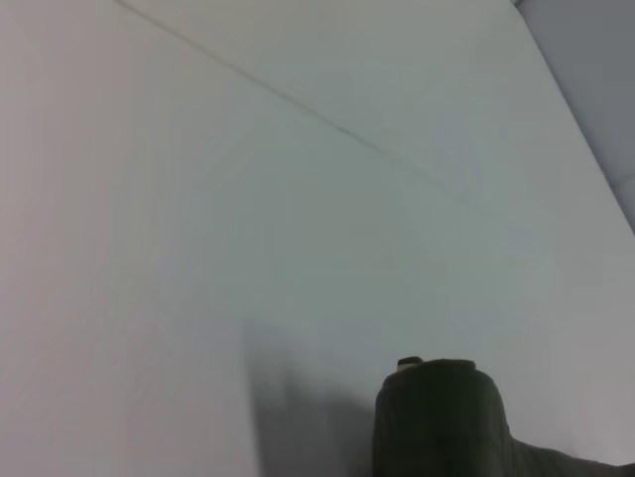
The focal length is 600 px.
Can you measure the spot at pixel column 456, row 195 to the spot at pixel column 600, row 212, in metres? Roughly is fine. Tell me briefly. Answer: 0.38 m
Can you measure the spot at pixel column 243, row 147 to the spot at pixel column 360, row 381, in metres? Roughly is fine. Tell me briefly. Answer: 0.12 m
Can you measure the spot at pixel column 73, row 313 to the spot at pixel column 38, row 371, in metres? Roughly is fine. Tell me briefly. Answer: 0.02 m
